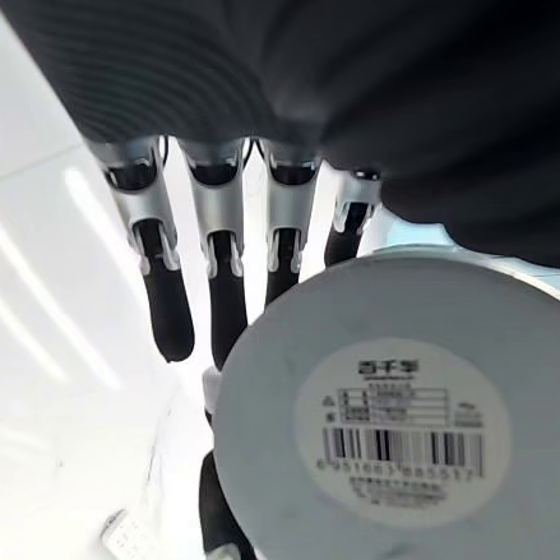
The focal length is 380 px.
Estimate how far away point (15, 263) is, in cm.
51.4
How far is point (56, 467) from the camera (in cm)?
57.9
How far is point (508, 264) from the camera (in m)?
0.075
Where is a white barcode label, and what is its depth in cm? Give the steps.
Position in the image: (403, 426)
Opposite edges: (299, 440), (509, 425)
Size in pixels = √((509 − 299)² + (440 − 425)²) = 211 px
Actual size ≈ 4.8 cm
Distance = focal length × actual size ÷ size in pixels = 380 × 4.8 ÷ 211 = 8.6 cm
